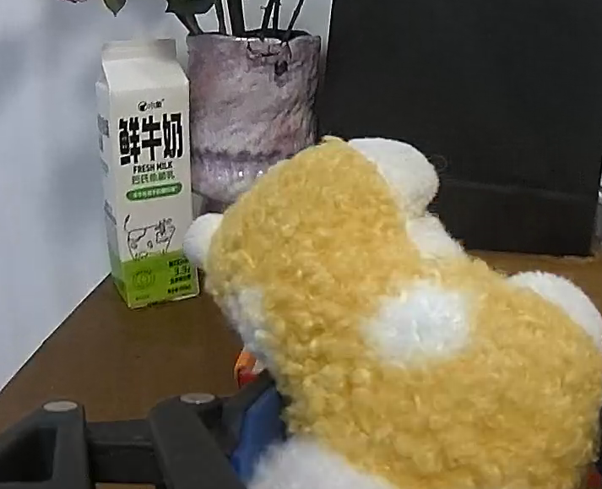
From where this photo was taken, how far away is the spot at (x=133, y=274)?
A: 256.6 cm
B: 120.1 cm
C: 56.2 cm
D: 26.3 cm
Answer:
C
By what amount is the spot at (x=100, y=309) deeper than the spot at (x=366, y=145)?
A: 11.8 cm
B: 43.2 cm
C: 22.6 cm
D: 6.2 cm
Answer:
B
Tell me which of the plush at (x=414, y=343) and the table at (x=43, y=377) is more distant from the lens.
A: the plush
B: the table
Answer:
B
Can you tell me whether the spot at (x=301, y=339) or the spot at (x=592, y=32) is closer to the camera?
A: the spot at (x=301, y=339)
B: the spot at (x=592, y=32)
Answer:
A
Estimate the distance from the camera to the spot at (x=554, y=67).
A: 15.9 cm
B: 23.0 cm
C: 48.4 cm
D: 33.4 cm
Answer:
C
